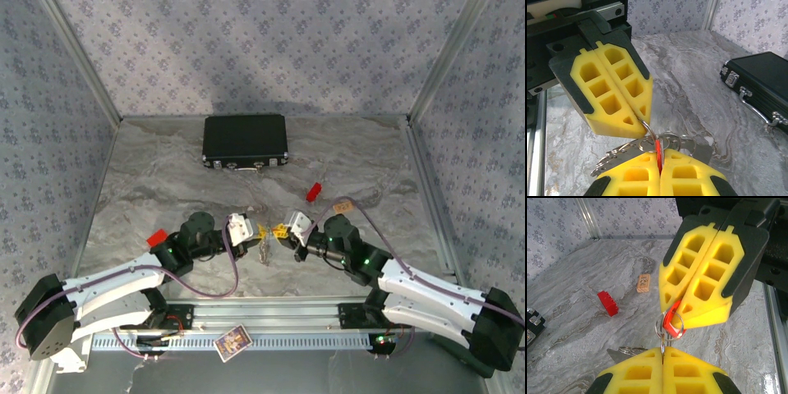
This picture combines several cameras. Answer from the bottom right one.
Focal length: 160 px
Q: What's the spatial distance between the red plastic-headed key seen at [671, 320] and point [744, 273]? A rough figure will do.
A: Around 5 cm
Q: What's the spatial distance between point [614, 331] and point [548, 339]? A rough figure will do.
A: Around 15 cm
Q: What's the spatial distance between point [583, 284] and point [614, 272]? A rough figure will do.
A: Around 10 cm
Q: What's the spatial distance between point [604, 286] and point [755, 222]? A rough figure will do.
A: Around 43 cm
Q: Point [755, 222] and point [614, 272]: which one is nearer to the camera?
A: Point [755, 222]
